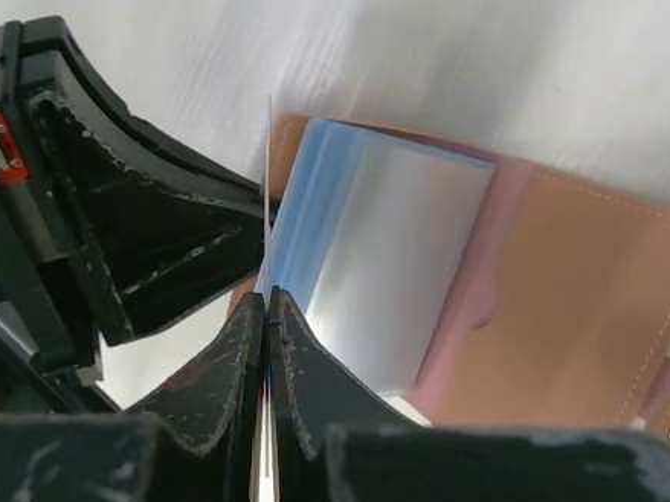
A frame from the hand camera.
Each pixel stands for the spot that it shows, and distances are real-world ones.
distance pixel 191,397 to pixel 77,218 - 107 millimetres
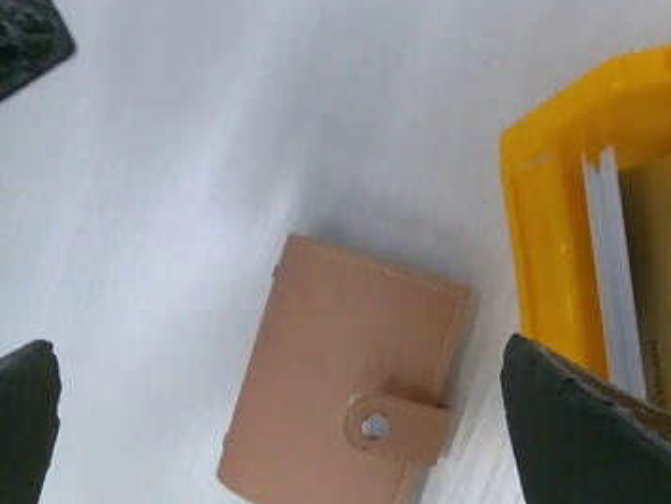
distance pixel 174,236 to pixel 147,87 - 74 millimetres
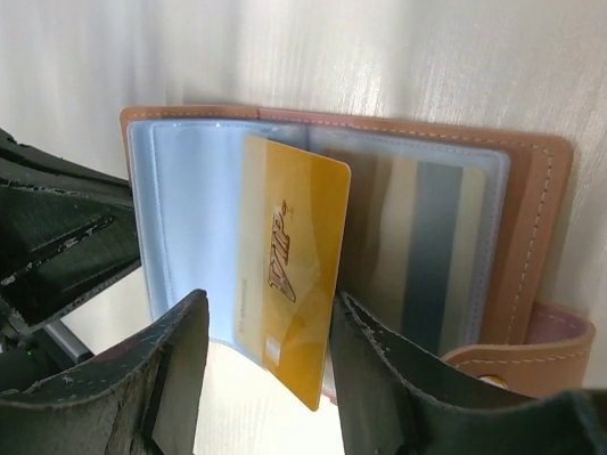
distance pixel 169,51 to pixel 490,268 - 158 millimetres
